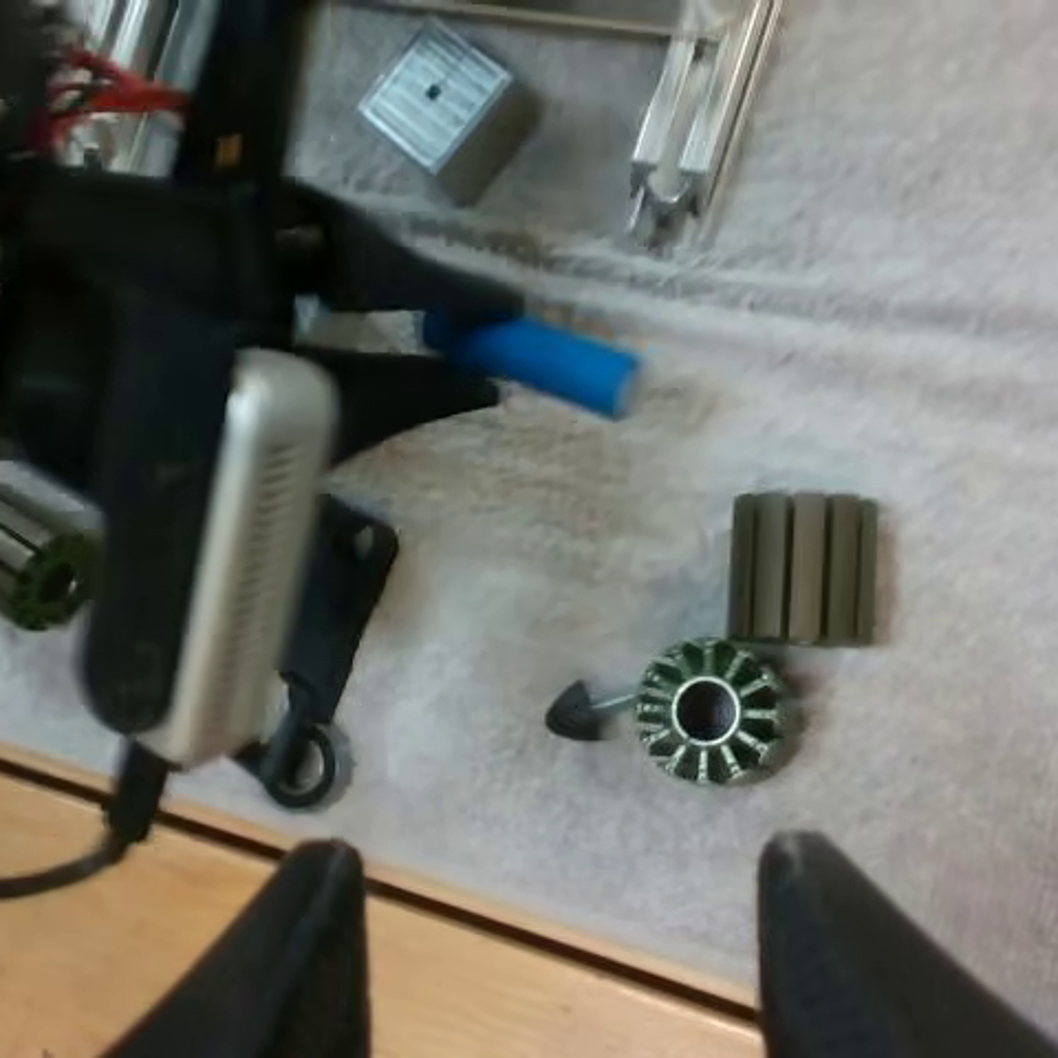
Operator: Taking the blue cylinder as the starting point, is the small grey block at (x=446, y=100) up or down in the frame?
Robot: Up.
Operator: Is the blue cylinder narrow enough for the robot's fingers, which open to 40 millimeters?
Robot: Yep.
